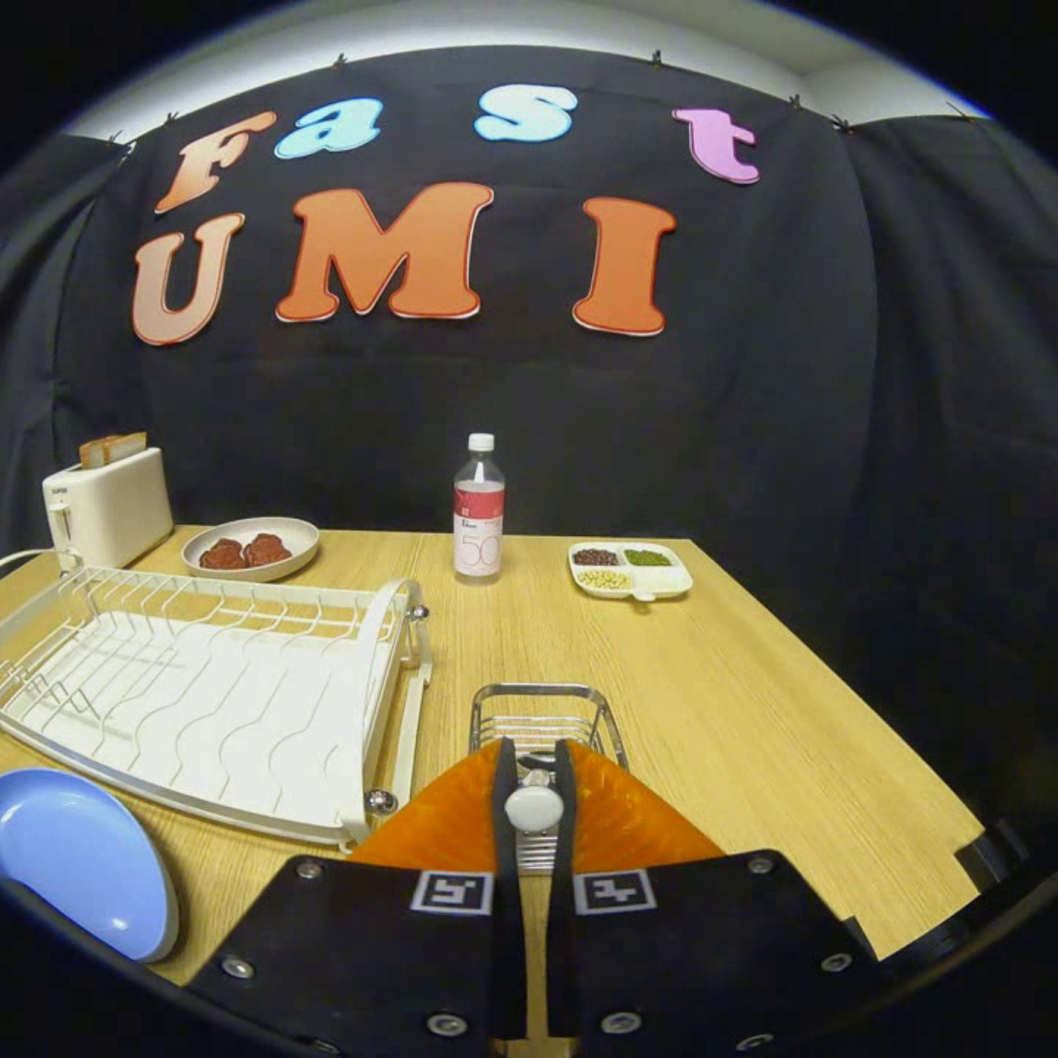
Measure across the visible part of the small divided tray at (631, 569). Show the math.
Actual span: about 14.5 cm
Edge pixels: (570, 571), (688, 571)
Span in pixels = 688 - 570 = 118 px
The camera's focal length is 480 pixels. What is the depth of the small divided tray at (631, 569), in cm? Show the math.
Depth = focal length * actual span / span in pixels = 480 * 14.5 / 118 = 59.0 cm
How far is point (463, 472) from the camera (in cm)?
51.4
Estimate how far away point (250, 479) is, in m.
0.716
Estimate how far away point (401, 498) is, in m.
0.749
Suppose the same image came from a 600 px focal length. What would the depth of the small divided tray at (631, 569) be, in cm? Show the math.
Depth = focal length * actual span / span in pixels = 600 * 14.5 / 118 = 73.7 cm
